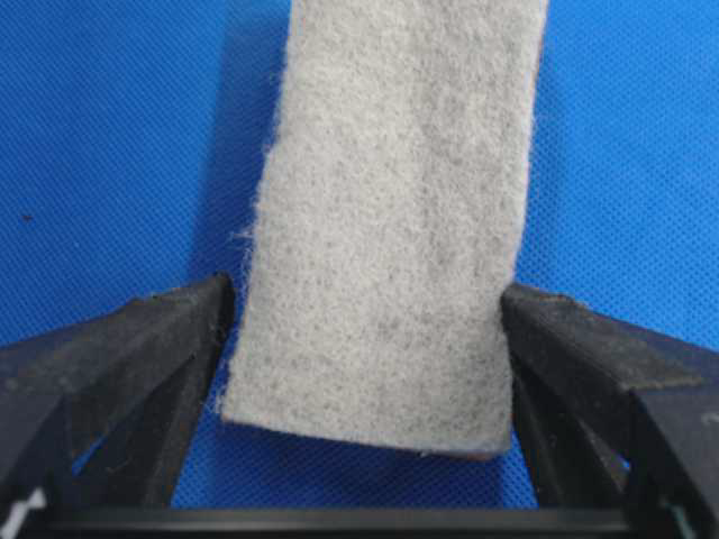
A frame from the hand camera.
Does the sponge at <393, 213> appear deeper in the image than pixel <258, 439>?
no
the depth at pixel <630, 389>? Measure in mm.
about 93 mm
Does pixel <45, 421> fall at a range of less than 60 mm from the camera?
no
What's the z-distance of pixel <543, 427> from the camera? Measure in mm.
about 132 mm
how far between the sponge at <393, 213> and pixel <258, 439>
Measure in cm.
about 6.6 cm
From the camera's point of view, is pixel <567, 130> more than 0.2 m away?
no
